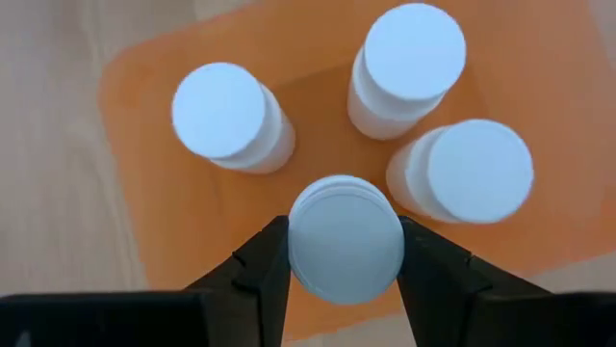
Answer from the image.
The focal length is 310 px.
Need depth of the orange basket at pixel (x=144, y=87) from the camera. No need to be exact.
200 millimeters
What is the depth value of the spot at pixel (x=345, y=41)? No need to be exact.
193 millimeters
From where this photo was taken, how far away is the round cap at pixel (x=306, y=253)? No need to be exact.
87 millimeters
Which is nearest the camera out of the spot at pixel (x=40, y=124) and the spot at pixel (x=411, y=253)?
the spot at pixel (x=411, y=253)
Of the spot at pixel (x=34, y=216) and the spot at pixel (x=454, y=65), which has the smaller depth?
the spot at pixel (x=454, y=65)
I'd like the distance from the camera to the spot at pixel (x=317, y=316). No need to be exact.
182 millimeters
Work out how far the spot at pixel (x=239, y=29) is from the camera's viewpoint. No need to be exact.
198 millimeters
